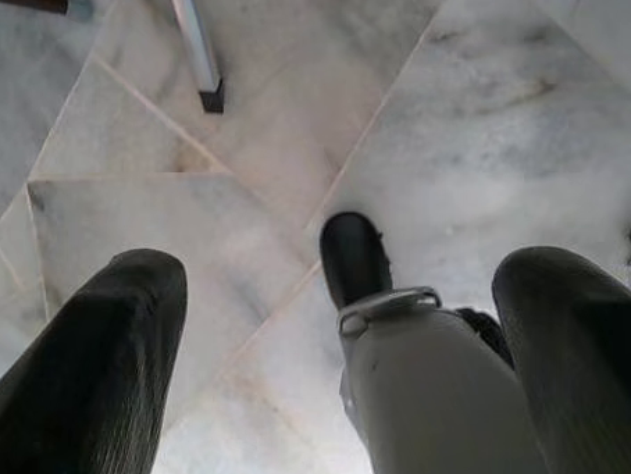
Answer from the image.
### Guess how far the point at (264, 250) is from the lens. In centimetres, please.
Approximately 64.3 centimetres.

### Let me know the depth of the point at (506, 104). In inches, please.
That's 24.2 inches.

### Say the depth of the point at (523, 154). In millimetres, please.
It's 620 millimetres away.

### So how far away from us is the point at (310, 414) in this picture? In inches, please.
Maybe 25.9 inches.

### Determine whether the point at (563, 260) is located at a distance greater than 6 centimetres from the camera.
Yes.

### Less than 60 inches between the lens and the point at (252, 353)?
Yes.

